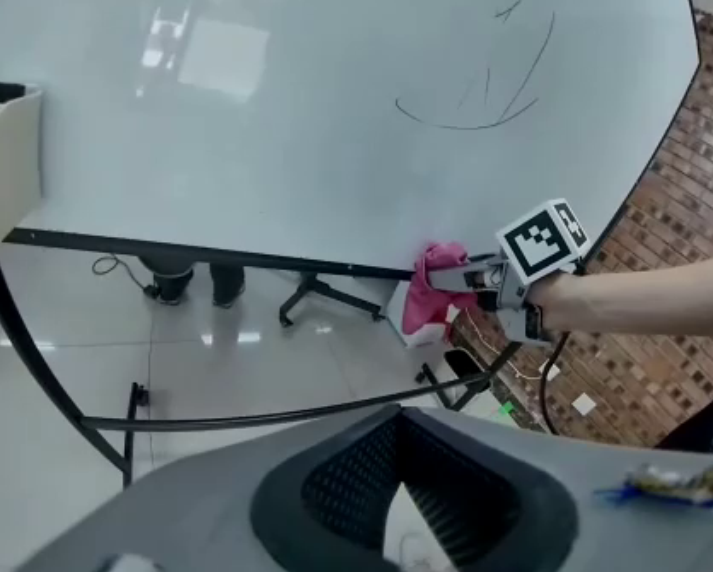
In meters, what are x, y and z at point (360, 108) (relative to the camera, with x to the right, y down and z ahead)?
(-0.004, -0.176, 0.231)

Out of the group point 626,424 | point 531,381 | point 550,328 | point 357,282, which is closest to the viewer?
point 550,328

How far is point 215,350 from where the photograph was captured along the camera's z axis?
3.558 ft

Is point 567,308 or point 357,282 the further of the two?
point 357,282

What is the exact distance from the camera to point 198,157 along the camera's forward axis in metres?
0.227

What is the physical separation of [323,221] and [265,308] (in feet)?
3.724

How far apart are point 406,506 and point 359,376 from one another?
0.593 metres

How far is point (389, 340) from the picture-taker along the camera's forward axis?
1425mm

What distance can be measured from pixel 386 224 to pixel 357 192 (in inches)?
2.39

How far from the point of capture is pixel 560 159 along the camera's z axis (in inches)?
12.40

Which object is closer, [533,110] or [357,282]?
[533,110]

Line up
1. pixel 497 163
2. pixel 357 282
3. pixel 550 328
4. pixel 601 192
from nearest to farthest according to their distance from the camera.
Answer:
pixel 550 328
pixel 497 163
pixel 601 192
pixel 357 282

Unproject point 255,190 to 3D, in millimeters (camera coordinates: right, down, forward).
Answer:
(-108, -97, 263)

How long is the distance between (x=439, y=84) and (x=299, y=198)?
196mm

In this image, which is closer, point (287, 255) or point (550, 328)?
point (550, 328)

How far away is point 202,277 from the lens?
53.27 inches

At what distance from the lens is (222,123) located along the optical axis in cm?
21.3

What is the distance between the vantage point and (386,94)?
225 millimetres

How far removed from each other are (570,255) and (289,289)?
1.429 m

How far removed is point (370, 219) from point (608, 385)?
126.8 centimetres

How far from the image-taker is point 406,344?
1427mm

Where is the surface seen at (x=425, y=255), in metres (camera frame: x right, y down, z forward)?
(0.091, -0.041, 0.334)

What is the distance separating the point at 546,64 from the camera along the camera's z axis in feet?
0.683
